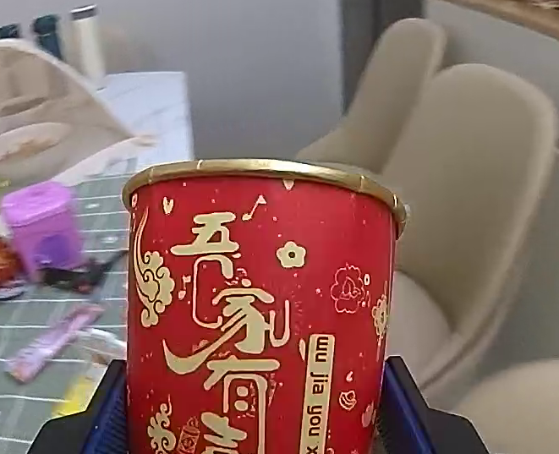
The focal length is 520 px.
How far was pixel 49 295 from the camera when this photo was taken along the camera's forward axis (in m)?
0.537

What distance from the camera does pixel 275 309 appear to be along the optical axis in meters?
0.090

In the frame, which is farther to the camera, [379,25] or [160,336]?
[379,25]

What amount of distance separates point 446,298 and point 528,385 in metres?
0.676

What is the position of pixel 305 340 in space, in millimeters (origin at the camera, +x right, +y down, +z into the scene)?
(5, 20, 91)

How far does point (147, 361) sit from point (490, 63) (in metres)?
1.131

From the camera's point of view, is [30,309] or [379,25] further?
[379,25]

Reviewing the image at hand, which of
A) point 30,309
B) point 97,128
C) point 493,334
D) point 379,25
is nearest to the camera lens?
point 30,309

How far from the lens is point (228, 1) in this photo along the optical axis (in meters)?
2.022

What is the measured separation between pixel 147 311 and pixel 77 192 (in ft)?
2.340

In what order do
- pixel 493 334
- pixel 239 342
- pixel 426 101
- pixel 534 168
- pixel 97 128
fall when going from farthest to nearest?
pixel 426 101 → pixel 97 128 → pixel 493 334 → pixel 534 168 → pixel 239 342

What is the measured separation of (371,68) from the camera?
140.3cm

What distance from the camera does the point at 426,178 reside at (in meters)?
0.956

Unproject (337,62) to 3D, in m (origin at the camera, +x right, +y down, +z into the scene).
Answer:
(0.258, -0.725, 2.229)

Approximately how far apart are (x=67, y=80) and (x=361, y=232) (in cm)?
85.5

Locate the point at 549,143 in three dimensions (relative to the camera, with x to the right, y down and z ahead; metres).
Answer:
(0.392, -0.123, 0.681)

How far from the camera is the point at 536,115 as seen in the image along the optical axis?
0.710 meters

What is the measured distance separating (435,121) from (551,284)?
1.292 ft

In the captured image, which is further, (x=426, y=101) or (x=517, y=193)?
(x=426, y=101)

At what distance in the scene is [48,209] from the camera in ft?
1.720

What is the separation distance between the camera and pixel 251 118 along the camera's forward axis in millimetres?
2299

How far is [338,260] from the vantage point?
0.314 feet

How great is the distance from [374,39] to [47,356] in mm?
1638
